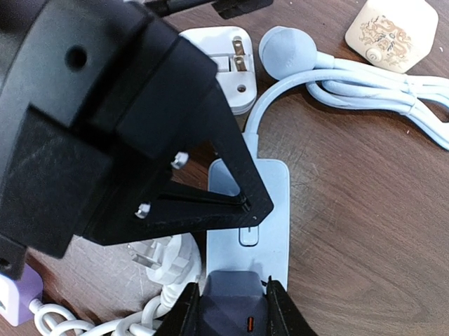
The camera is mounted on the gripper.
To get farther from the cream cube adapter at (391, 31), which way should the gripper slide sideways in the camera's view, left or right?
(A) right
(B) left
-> B
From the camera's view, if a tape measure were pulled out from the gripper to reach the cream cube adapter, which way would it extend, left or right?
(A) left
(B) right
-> B
